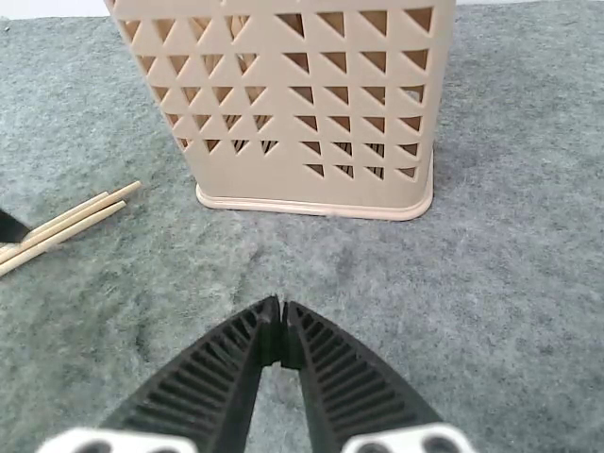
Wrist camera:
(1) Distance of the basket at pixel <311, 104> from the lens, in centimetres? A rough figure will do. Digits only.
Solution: 19
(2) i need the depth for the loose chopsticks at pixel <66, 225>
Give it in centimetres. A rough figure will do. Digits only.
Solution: 26
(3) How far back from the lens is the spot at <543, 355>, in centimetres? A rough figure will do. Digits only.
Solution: 18
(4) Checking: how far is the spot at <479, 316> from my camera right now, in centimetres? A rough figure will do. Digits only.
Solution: 20
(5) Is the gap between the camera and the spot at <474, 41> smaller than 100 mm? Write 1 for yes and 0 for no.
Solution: 0
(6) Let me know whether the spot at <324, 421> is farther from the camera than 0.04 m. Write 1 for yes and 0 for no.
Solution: 1
